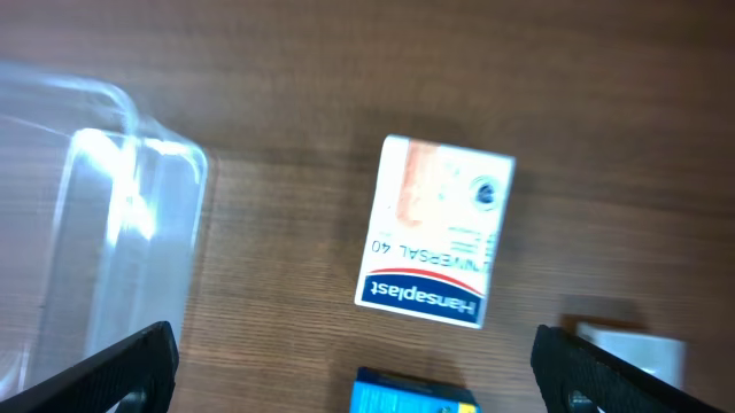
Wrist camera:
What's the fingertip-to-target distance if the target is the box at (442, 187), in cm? 15 cm.
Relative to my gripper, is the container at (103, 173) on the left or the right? Left.
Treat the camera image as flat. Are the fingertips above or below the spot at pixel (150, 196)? Below.
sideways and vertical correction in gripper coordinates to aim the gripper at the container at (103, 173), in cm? 20 cm to the left / 2 cm down.
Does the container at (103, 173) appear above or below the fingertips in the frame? Above.
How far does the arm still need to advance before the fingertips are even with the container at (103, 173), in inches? 7 in.
